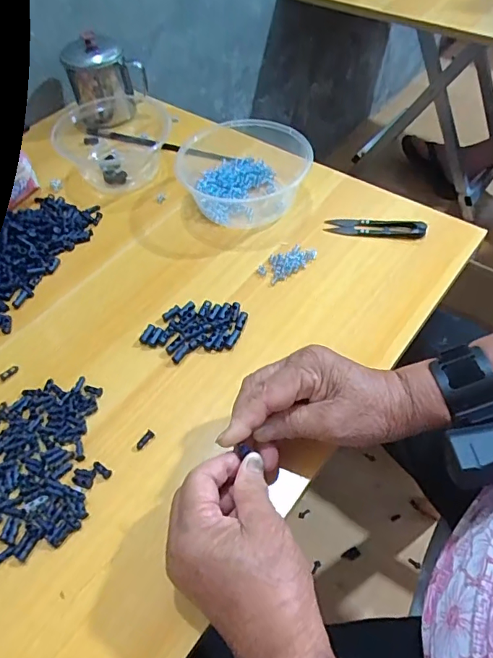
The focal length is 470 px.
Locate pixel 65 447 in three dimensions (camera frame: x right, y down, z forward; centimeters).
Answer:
(-14.4, 9.4, 37.7)

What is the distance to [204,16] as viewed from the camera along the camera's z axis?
2.617 feet

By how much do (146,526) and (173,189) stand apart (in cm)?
36.6

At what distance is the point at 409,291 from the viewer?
467mm

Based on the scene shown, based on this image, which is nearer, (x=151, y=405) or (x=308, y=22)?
(x=151, y=405)

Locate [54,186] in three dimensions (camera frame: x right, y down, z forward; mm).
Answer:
(-231, -171, 570)

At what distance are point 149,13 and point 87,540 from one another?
723 millimetres

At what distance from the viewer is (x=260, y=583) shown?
0.26m

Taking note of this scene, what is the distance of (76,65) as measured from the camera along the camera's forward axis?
58.7cm

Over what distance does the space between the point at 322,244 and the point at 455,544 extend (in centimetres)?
29.7

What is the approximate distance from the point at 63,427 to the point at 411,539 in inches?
24.70

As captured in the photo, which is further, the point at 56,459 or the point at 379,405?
the point at 56,459

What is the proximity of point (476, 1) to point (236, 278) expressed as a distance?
0.76 metres

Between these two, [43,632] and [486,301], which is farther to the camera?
[486,301]

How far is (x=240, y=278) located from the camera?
47.9 cm

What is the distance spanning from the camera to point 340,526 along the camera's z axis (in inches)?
31.09

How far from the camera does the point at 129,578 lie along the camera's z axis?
1.052 ft

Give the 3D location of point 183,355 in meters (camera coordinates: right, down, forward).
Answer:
(-0.056, 0.023, 0.422)

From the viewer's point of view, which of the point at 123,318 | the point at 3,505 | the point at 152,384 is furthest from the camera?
the point at 123,318

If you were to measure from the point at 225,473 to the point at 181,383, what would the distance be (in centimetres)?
10.6

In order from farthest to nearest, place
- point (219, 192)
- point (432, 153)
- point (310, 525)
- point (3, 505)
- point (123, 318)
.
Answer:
point (432, 153) > point (310, 525) > point (219, 192) > point (123, 318) > point (3, 505)

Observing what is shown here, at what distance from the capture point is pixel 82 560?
0.33 metres

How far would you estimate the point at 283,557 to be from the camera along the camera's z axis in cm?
26.8
